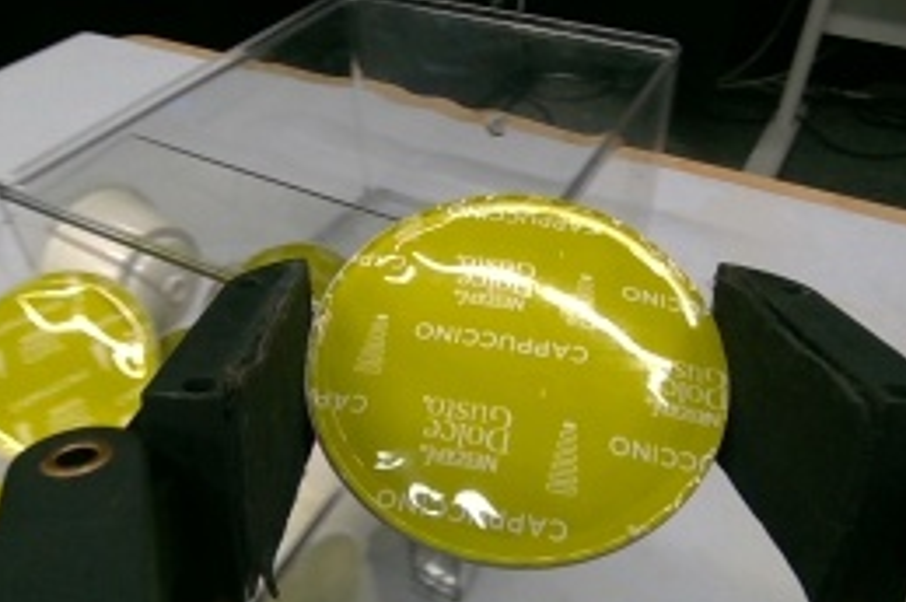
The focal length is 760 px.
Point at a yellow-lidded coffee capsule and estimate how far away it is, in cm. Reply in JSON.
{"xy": [515, 355], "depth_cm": 9.3}
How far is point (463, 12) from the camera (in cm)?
32.0
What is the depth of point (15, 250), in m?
0.23
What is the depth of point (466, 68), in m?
0.34
